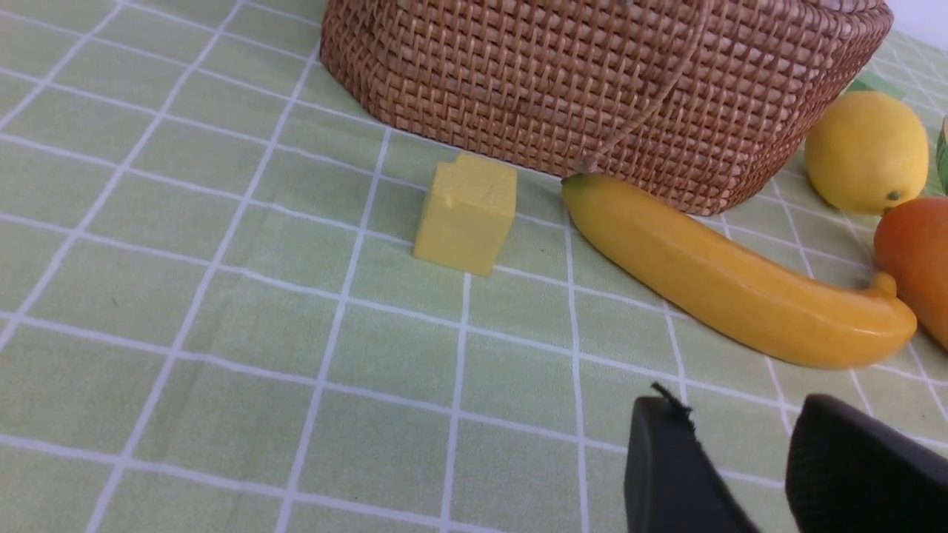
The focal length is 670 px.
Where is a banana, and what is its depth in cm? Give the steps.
Position in the image: (729, 281)
Endpoints: (575, 226), (906, 342)
Span in pixels = √((906 − 575)² + (342 − 226)²) = 351 px
Actual span ≈ 15.6 cm
Depth = focal length × actual span ÷ span in pixels = 670 × 15.6 ÷ 351 = 29.8 cm
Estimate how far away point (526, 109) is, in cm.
32.2
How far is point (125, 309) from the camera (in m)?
0.217
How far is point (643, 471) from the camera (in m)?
0.101
